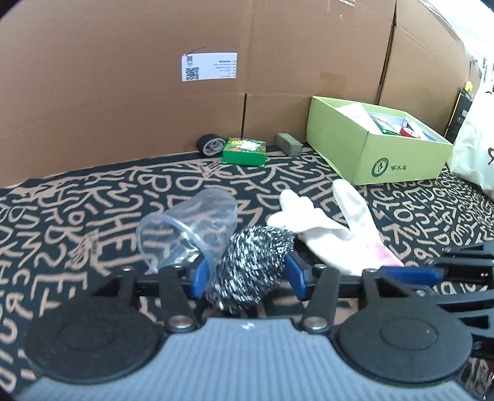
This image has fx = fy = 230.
Would the part of the patterned cloth seen at <67, 229> survive a crop that discards the left half of the image?
1: no 2: yes
1: no
Which of the white shipping label seen at <198, 66> or the green packet seen at <242, 152> sits with a smaller gap to the image's lower border?
1: the white shipping label 2: the green packet
2: the green packet
After rotating the image 180 degrees, would the white shipping label seen at <198, 66> be shown lower than the black tape roll seen at <210, 145>?
1: yes 2: no
1: yes
Suppose a fan blew on the patterned cloth seen at <67, 229> from the side that faces the centre of the picture. Which way would it get pushed, right or left?
1: left 2: right
1: left
